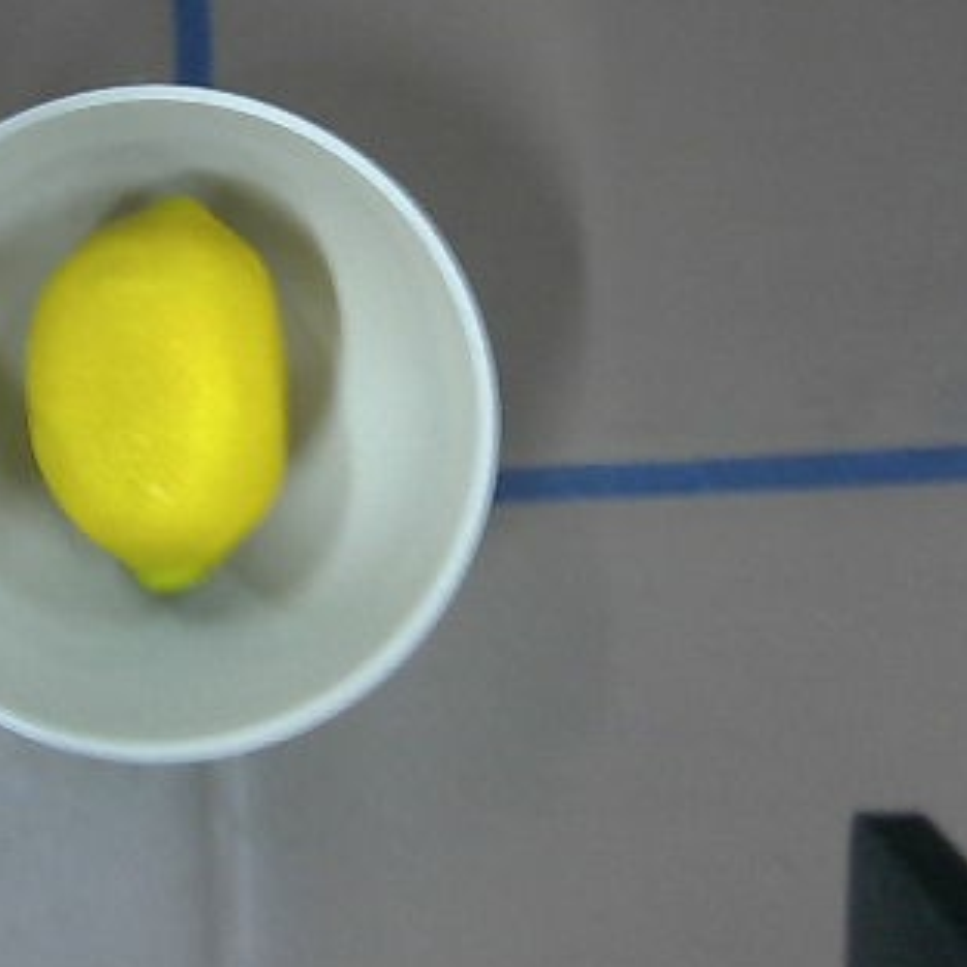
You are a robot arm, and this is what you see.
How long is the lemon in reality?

95 mm

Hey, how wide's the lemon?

62 mm

